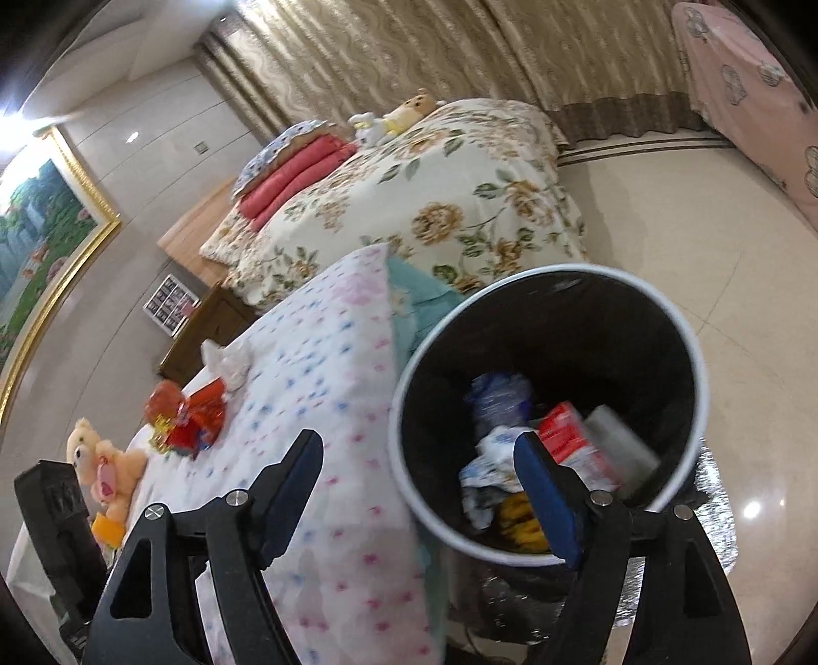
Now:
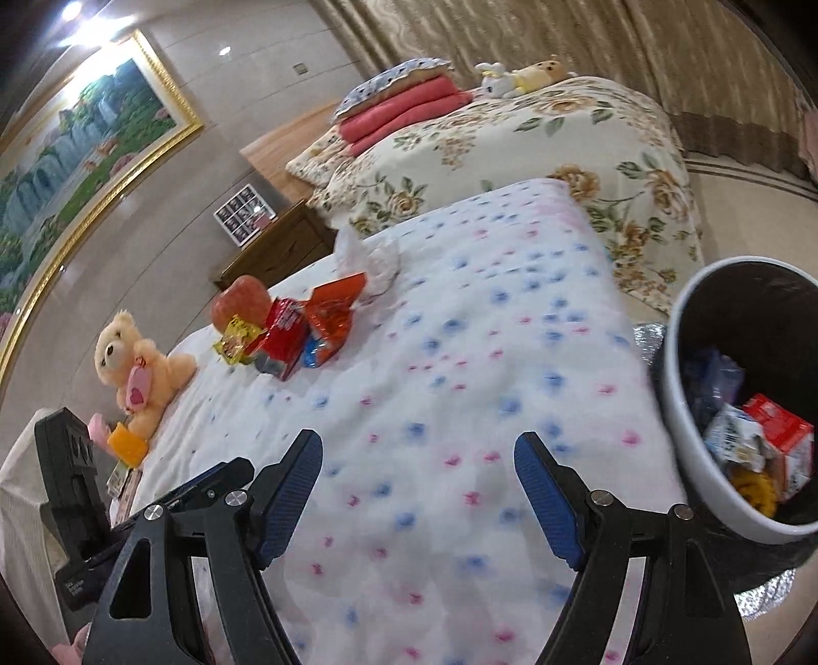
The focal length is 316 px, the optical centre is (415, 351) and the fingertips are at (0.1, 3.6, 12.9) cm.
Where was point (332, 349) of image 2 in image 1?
[213, 434]
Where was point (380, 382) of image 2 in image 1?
[232, 455]
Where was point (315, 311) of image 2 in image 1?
[196, 410]
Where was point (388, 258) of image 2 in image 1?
[238, 360]
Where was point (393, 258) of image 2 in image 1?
[244, 357]
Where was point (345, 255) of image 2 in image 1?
[208, 363]
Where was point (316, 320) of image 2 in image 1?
[198, 417]
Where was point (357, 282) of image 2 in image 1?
[218, 384]
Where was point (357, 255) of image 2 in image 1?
[217, 362]
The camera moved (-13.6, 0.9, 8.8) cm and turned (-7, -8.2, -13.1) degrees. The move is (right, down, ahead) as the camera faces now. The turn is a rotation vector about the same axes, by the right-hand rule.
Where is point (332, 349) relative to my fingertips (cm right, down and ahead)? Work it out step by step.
Match in image 1: (213, 434)
Lens distortion: too large to triangulate
Estimated depth ~ 25.7 cm
Right of the camera ~ -6.9 cm
Down from the camera ~ -0.2 cm
Offset = (right, down, depth) - fingertips = (-6.9, -0.2, 25.7) - (0.1, 3.6, 12.9) = (-7.0, -3.8, 12.8) cm
Between the fingers? no
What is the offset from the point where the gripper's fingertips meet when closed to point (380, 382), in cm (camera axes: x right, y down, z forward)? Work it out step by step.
Match in image 1: (232, 455)
Lens distortion: too large to triangulate
Estimated depth ~ 21.4 cm
Right of the camera = (x - centre x) * depth / focal length = (380 - 415) * 21.4 / 316 = -2.4 cm
Down from the camera = (y - centre y) * depth / focal length = (382 - 351) * 21.4 / 316 = 2.1 cm
Offset = (right, down, depth) - fingertips = (-2.4, 2.1, 21.4) - (0.1, 3.6, 12.9) = (-2.5, -1.5, 8.5) cm
Between the fingers? no
